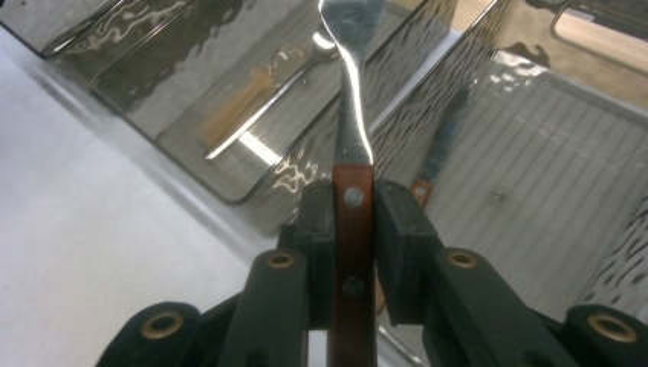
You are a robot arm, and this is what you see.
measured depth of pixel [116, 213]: 27.2 centimetres
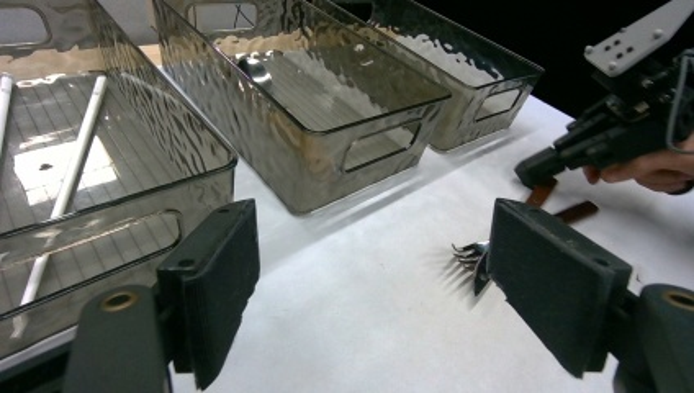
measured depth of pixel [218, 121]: 31.2 centimetres
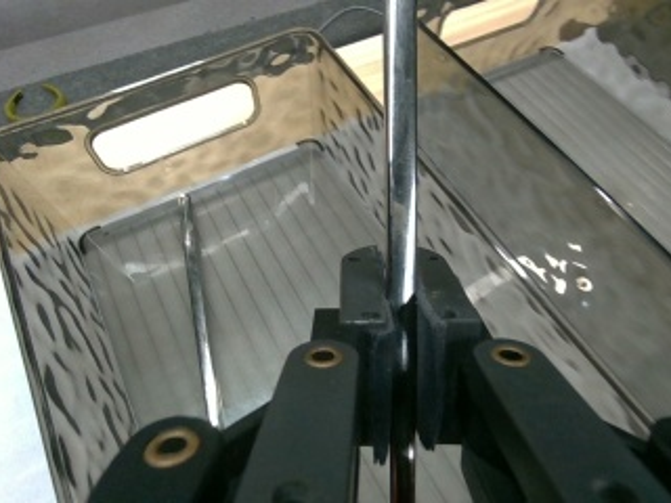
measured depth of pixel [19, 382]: 21.1 centimetres
